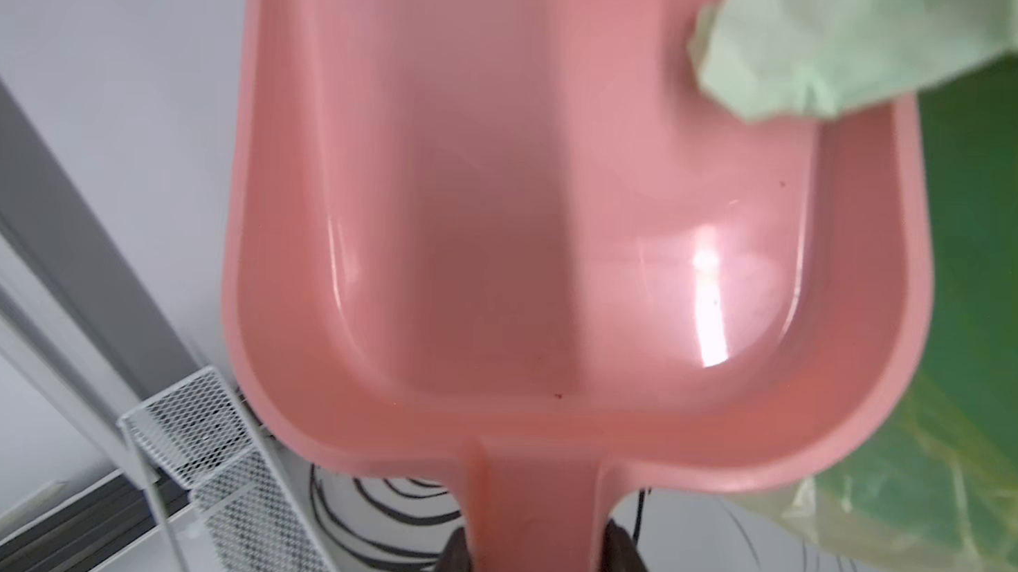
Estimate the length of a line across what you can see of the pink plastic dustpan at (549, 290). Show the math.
Physical span ≈ 13.0 cm
Opposite edges: (223, 299), (931, 280)
Span in the image = √((931 - 223)² + (299 - 280)²) = 708 px
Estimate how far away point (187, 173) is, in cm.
29.5
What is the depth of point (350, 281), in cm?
11.9
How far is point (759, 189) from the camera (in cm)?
9.9
